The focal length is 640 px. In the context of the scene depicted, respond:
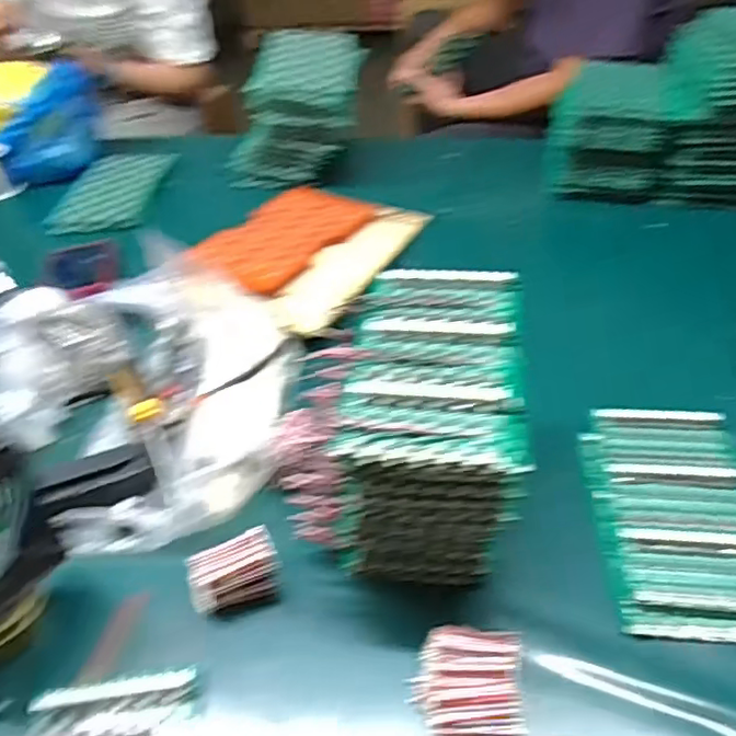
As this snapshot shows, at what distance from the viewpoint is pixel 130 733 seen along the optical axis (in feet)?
1.30

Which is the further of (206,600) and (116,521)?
(116,521)

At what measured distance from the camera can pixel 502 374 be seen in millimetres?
417

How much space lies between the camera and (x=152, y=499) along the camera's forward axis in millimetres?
521

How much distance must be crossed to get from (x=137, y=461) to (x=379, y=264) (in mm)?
364

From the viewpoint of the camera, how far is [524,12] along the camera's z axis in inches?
55.79

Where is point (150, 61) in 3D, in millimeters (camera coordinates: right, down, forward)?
(-471, -664, 1386)

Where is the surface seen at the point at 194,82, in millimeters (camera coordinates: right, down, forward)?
(-397, -652, 1462)

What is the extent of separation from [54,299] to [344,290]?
0.994 feet

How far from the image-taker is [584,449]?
0.54 meters

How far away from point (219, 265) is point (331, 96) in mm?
314

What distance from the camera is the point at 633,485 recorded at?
1.691ft

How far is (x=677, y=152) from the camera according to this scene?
0.81 metres

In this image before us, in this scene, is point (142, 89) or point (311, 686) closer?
point (311, 686)

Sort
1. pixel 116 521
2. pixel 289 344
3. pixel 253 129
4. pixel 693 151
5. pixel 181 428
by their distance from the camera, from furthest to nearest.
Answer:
pixel 253 129, pixel 693 151, pixel 289 344, pixel 181 428, pixel 116 521

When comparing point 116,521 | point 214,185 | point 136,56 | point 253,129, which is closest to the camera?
point 116,521

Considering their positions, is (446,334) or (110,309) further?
(110,309)

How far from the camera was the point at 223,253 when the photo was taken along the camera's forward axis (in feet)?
2.34

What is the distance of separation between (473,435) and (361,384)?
0.08 m

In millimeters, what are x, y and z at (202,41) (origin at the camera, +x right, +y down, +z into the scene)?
(-370, -730, 1428)

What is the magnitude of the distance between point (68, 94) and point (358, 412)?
808 millimetres

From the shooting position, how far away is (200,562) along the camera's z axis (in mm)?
461

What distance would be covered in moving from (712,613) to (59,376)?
22.47 inches
